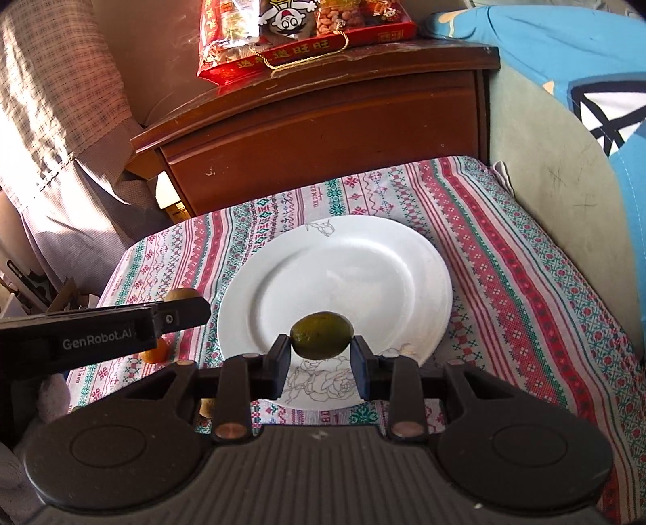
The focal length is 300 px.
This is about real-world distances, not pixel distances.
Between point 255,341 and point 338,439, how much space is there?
0.200 meters

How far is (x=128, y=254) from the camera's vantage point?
0.420 m

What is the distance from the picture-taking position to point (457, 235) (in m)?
0.274

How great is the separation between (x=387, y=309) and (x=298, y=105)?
0.255 m

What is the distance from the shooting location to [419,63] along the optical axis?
0.261m

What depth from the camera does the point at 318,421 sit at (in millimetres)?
187

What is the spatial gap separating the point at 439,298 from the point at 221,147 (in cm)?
32.1

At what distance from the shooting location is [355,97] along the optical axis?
0.309 metres

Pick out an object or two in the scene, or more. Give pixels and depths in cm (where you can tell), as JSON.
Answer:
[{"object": "patterned cloth", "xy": [504, 250], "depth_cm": 23.8}, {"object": "orange", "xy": [155, 353]}]

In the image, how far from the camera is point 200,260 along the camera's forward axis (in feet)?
1.189

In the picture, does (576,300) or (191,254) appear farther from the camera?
(191,254)

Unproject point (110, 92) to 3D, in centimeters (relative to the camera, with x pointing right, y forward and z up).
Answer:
(-46.7, 46.1, 40.1)

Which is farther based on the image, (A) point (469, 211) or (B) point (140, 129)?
(B) point (140, 129)

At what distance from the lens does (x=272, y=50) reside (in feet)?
1.364

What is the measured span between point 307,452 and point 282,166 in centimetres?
37.4

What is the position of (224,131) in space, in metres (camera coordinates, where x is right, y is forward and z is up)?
(-0.120, 0.342, 0.179)

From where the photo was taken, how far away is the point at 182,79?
2.044 ft

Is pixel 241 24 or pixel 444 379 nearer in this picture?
pixel 444 379
